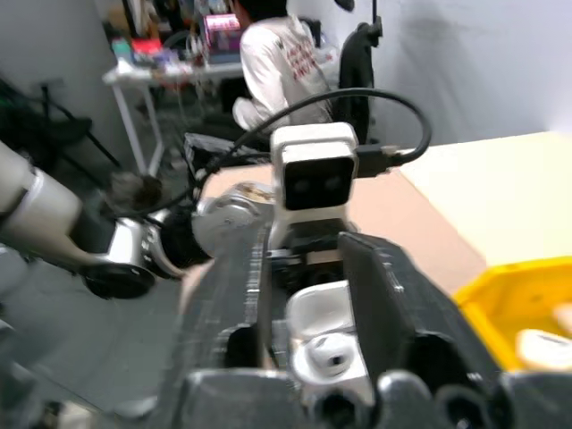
From where this photo was taken, how far away is point (361, 164) (millimetres)?
202 millimeters
From where this photo was taken, how far away is point (267, 307) (millimetres)?
70 millimeters
From where this photo was taken, how far away is point (234, 196) (millimetres)?
295 millimeters
From where this photo was taken, how far away is point (87, 269) (millimetres)?
317 millimeters
From where this photo was taken, how far away is point (96, 291) (millimetres)?
338 millimeters
